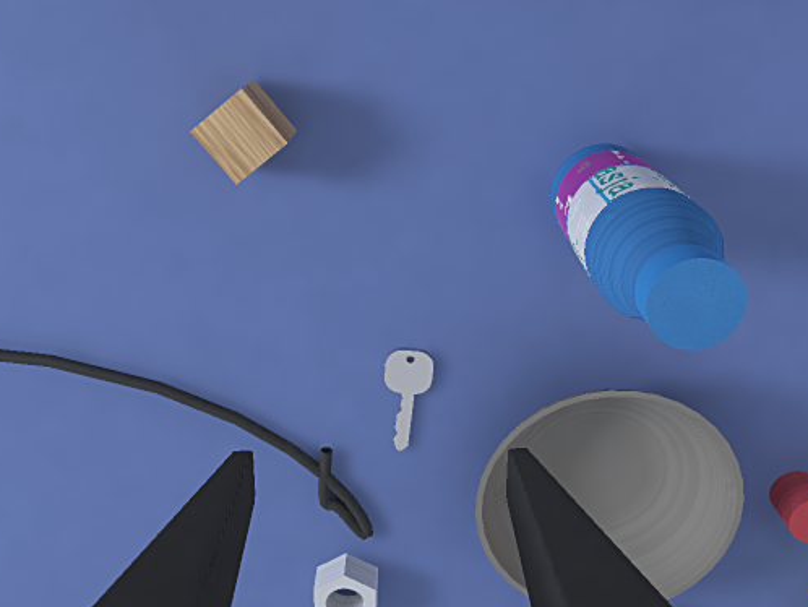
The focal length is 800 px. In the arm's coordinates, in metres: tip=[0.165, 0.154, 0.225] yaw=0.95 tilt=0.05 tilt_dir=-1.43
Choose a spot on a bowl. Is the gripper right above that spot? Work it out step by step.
Bowl: at (627, 482)
Going straight down, the gripper lands at: (399, 185)
Offset right in the picture: about 0.116 m
Offset up in the picture: about -0.154 m
Picture right, in the arm's axes = (cos(yaw), sin(yaw)) = (cos(0.95), sin(0.95)) = (0.582, 0.813)
Picture up, in the arm's axes = (-sin(yaw), cos(yaw)) = (-0.813, 0.582)
Move = offset right * picture right + offset up * picture up = 0.116 * (0.582, 0.813) + (-0.154) * (-0.813, 0.582) = (0.193, 0.005) m
New position = tip + move = (0.165, 0.154) + (0.193, 0.005) = (0.358, 0.159) m
Length of the move = sqrt(0.193^2 + 0.005^2) = 0.193 m
Lined up (within 0.02 m)? 0.193 >= 0.02, so no
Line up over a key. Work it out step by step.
Key: at (408, 385)
Going straight down, the gripper lands at: (399, 185)
Offset right in the picture: about 0.005 m
Offset up in the picture: about -0.100 m
Picture right, in the arm's axes = (cos(yaw), sin(yaw)) = (cos(0.95), sin(0.95)) = (0.582, 0.813)
Picture up, in the arm's axes = (-sin(yaw), cos(yaw)) = (-0.813, 0.582)
Move = offset right * picture right + offset up * picture up = 0.005 * (0.582, 0.813) + (-0.100) * (-0.813, 0.582) = (0.084, -0.054) m
New position = tip + move = (0.165, 0.154) + (0.084, -0.054) = (0.249, 0.100) m
Length of the move = sqrt(0.084^2 + (-0.054)^2) = 0.100 m
Lined up already (within 0.02 m)? 0.100 >= 0.02, so no
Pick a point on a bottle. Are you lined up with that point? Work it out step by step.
Bottle: at (648, 247)
Going straight down, the gripper lands at: (399, 185)
Offset right in the picture: about 0.081 m
Offset up in the picture: about 0.009 m (measured parallel to the ground, though from here the point appears below the landing spot)
Picture right, in the arm's axes = (cos(yaw), sin(yaw)) = (cos(0.95), sin(0.95)) = (0.582, 0.813)
Picture up, in the arm's axes = (-sin(yaw), cos(yaw)) = (-0.813, 0.582)
Move = offset right * picture right + offset up * picture up = 0.081 * (0.582, 0.813) + 0.009 * (-0.813, 0.582) = (0.040, 0.071) m
New position = tip + move = (0.165, 0.154) + (0.040, 0.071) = (0.205, 0.225) m
Length of the move = sqrt(0.040^2 + 0.071^2) = 0.081 m
Lined up (within 0.02 m)? 0.081 >= 0.02, so no
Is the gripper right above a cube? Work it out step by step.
Cube: at (244, 132)
Going straight down, the gripper lands at: (399, 185)
Offset right in the picture: about -0.063 m
Offset up in the picture: about 0.029 m
Picture right, in the arm's axes = (cos(yaw), sin(yaw)) = (cos(0.95), sin(0.95)) = (0.582, 0.813)
Picture up, in the arm's axes = (-sin(yaw), cos(yaw)) = (-0.813, 0.582)
Move = offset right * picture right + offset up * picture up = -0.063 * (0.582, 0.813) + 0.029 * (-0.813, 0.582) = (-0.060, -0.034) m
New position = tip + move = (0.165, 0.154) + (-0.060, -0.034) = (0.105, 0.120) m
Length of the move = sqrt((-0.060)^2 + (-0.034)^2) = 0.069 m
Lined up (within 0.02 m)? 0.069 >= 0.02, so no
